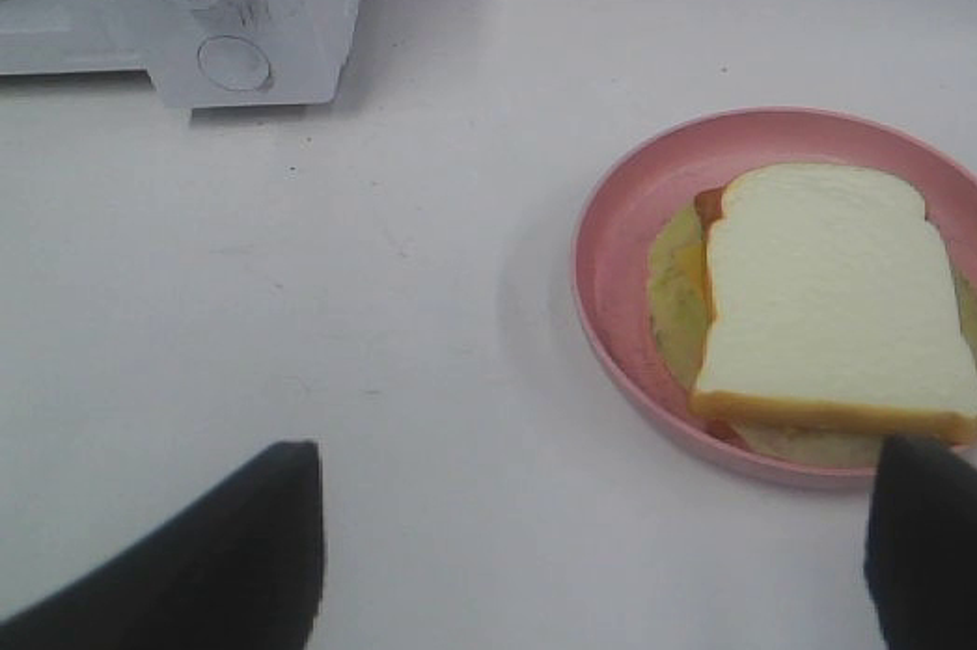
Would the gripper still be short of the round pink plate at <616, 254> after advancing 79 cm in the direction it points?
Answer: No.
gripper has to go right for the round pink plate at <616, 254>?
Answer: Yes.
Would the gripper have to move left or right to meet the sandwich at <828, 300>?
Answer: Right.
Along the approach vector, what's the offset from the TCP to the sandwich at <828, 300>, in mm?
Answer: 246 mm.
